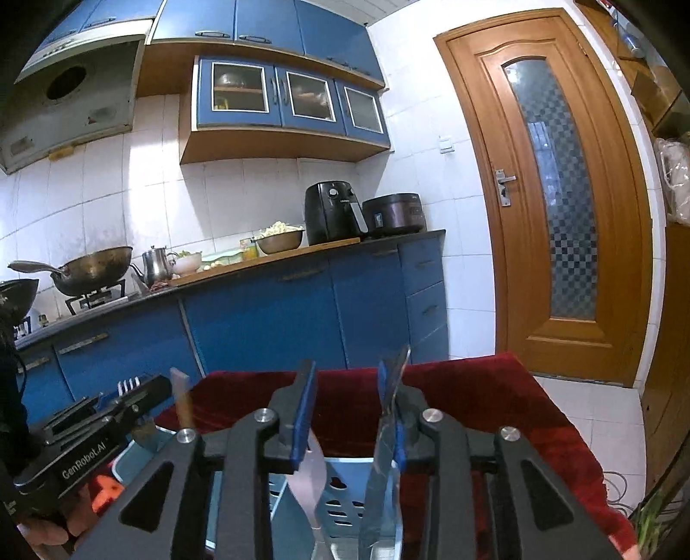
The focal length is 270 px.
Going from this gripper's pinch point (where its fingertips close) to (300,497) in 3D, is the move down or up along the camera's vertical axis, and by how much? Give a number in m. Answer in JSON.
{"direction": "down", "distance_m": 0.072}

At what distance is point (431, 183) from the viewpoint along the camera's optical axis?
127.3 centimetres

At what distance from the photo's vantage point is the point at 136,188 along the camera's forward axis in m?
0.775

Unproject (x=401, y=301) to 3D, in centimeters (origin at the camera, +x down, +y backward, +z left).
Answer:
(1.2, -111.9, -24.0)

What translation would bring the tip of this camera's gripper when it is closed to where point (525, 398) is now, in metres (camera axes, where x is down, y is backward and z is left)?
(0.081, -0.113, -0.211)

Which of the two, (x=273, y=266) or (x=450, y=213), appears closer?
(x=273, y=266)

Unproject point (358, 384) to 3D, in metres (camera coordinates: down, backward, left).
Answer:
(0.128, -0.381, -0.019)

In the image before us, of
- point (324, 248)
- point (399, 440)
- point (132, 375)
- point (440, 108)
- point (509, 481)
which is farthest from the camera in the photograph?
point (440, 108)

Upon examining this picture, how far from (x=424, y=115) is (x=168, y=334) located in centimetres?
151.6

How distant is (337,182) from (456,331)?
102.6 cm

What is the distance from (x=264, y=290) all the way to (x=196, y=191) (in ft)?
2.247

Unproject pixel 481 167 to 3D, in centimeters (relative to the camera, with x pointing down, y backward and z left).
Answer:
(-63.8, -104.4, -65.7)

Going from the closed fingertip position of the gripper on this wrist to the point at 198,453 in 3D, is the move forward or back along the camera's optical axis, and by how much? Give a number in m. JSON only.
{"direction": "back", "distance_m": 0.066}

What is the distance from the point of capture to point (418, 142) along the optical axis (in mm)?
1236

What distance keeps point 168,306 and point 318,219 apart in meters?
0.749

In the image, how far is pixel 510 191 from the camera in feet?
3.234

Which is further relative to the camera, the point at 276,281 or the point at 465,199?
the point at 465,199

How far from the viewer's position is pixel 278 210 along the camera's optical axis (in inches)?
49.28

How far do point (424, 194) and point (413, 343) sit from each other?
79.8 centimetres

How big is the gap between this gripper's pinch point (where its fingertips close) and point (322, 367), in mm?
743

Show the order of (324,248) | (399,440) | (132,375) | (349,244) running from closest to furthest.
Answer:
1. (399,440)
2. (132,375)
3. (324,248)
4. (349,244)

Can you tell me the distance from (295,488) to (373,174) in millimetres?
1666

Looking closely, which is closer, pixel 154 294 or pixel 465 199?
pixel 154 294

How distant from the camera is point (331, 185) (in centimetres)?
106.9

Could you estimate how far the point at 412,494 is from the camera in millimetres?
176

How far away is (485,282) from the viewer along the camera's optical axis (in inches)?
47.96

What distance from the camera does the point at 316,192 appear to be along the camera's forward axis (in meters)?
1.082
